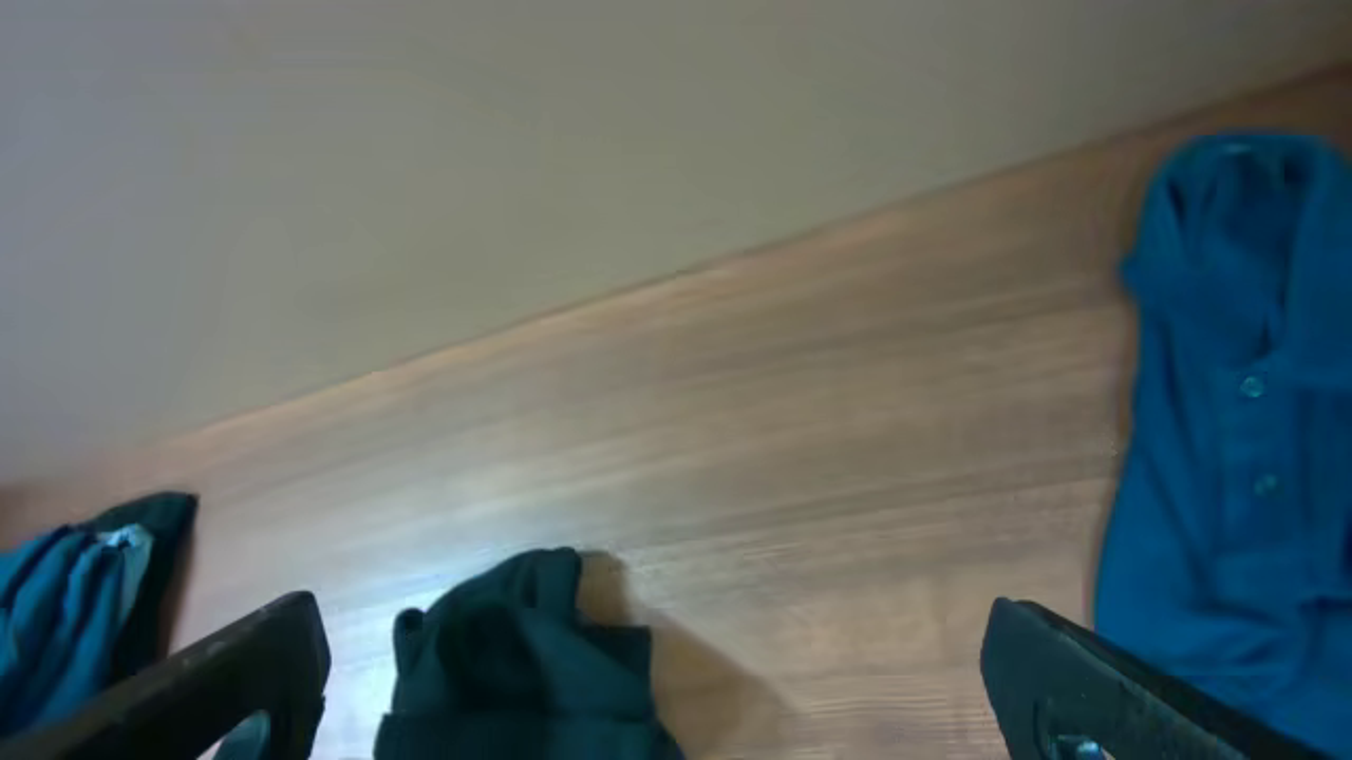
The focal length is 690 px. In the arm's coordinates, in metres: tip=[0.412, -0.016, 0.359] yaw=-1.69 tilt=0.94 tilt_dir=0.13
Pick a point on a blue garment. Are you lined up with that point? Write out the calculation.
Blue garment: pixel (1222, 600)
Where the gripper would land if it went straight down: (869, 707)
Gap right in the picture: about 0.185 m
Gap up in the picture: about 0.048 m
Picture right, in the arm's axes = (cos(yaw), sin(yaw)) = (cos(-1.69), sin(-1.69)) = (-0.119, -0.993)
Picture up, in the arm's axes = (-sin(yaw), cos(yaw)) = (0.993, -0.119)
Move = gap right * picture right + gap up * picture up = 0.185 * (-0.119, -0.993) + 0.048 * (0.993, -0.119) = (0.026, -0.189) m
Goal = tip + move = (0.412, -0.016) + (0.026, -0.189) = (0.438, -0.205) m
Distance to move = sqrt(0.026^2 + (-0.189)^2) = 0.191 m
Lined up (within 0.02 m)? 0.191 >= 0.02, so no
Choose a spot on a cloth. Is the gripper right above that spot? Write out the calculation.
Cloth: pixel (522, 685)
Where the gripper would land if it went straight down: (869, 707)
Gap right in the picture: about -0.199 m
Gap up in the picture: about 0.010 m
Picture right, in the arm's axes = (cos(yaw), sin(yaw)) = (cos(-1.69), sin(-1.69)) = (-0.119, -0.993)
Picture up, in the arm's axes = (-sin(yaw), cos(yaw)) = (0.993, -0.119)
Move = gap right * picture right + gap up * picture up = -0.199 * (-0.119, -0.993) + 0.010 * (0.993, -0.119) = (0.034, 0.196) m
Goal = tip + move = (0.412, -0.016) + (0.034, 0.196) = (0.446, 0.180) m
Distance to move = sqrt(0.034^2 + 0.196^2) = 0.199 m
Lined up (within 0.02 m)? 0.199 >= 0.02, so no
